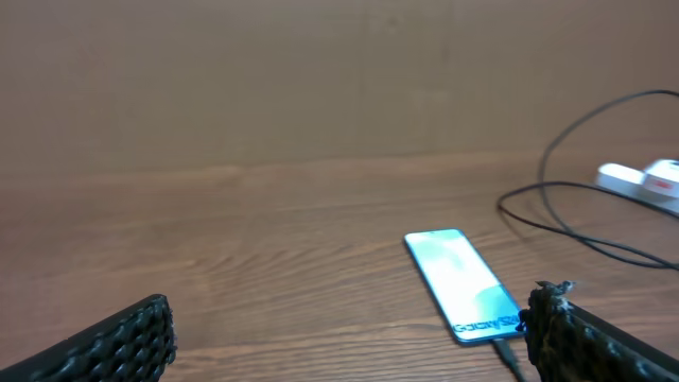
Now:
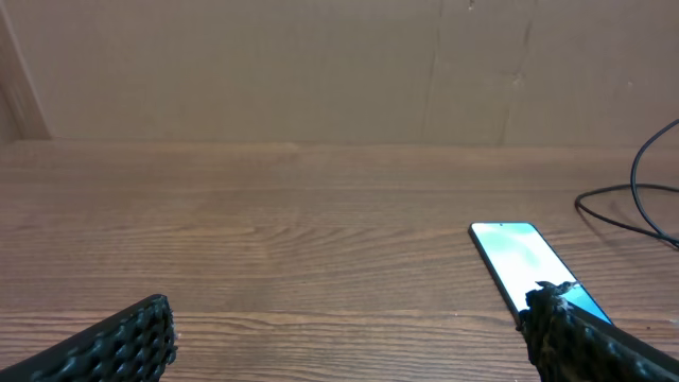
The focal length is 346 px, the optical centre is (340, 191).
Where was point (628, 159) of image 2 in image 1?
[539, 158]
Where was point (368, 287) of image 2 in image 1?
[310, 308]
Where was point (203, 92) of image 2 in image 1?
[133, 122]
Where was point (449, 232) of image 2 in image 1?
[386, 245]
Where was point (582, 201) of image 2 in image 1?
[503, 202]
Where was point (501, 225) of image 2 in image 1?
[432, 233]
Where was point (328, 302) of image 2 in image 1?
[272, 329]
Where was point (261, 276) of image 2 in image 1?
[204, 310]
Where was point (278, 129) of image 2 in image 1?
[217, 154]
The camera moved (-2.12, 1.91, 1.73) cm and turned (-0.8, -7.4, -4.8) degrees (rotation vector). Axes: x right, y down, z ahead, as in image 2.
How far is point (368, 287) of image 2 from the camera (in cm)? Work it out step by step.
Match in image 1: (310, 308)
Lens distortion: small
With the camera's turn undone = (310, 308) rotated by (0.8, 7.4, 4.8) degrees = (345, 301)
Shift in x = 345 - 368 = -23 px
Pixels from centre = 345 - 340 = 5 px
Depth = (focal length * move right - pixels from centre * move ahead) / shift = (346 * (-2.12) - 5 * 1.73) / (-23) = (-733.52 - 8.65) / (-23) = -742.17 / (-23) = 32.3 cm
